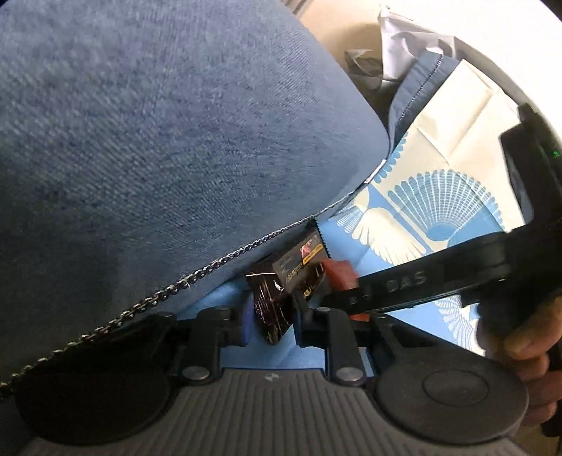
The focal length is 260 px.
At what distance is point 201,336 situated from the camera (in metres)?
0.079

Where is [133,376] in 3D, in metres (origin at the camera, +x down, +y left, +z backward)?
(0.037, 0.037, -0.053)

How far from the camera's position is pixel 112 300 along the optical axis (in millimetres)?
69

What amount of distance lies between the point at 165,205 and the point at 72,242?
0.088ft

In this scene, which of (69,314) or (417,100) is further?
(417,100)

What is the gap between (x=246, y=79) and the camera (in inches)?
2.31

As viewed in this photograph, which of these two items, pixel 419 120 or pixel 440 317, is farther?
pixel 419 120

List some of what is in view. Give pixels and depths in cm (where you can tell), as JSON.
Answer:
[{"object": "glossy black foil snack packet", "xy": [281, 291], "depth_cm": 16.2}, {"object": "red packet", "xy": [339, 275]}]

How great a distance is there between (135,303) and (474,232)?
1.697ft

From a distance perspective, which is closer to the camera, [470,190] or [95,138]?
[95,138]

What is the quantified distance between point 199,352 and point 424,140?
478mm

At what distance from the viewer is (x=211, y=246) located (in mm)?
109

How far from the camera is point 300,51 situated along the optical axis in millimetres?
78

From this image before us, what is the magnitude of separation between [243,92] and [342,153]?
12.8cm

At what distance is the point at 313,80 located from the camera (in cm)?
9.3

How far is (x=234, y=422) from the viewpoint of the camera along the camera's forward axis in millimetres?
44

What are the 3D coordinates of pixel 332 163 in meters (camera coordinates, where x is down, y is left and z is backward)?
(-0.047, -0.040, -0.170)

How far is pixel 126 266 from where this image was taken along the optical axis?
0.066 meters
